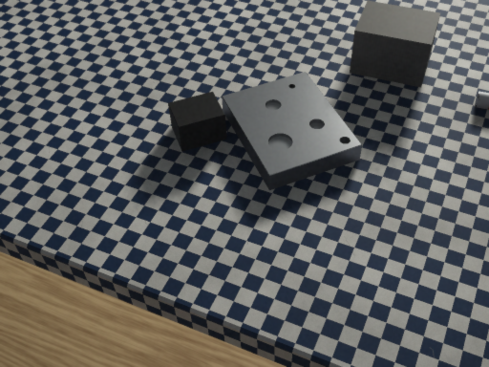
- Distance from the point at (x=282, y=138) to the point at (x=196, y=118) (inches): 3
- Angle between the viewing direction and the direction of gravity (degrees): 41
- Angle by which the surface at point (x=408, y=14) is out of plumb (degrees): 90
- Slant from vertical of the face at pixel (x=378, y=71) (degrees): 0
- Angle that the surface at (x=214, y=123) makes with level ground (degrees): 89
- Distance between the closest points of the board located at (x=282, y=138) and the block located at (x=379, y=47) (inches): 2
